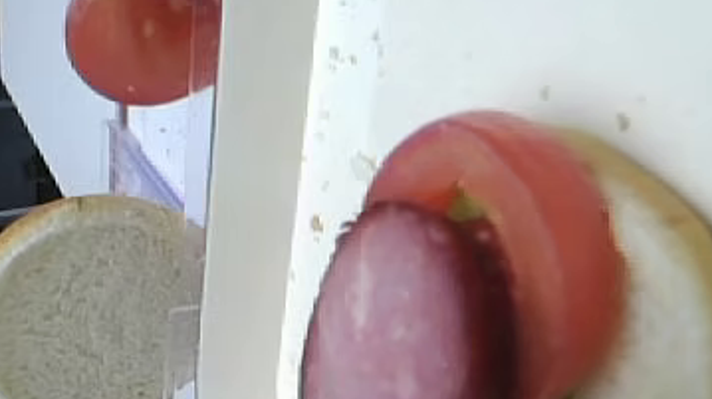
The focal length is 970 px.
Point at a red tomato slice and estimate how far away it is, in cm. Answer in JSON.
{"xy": [544, 205], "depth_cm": 14.2}
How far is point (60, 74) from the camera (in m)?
0.568
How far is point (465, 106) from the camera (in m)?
0.199
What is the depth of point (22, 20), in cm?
66.6
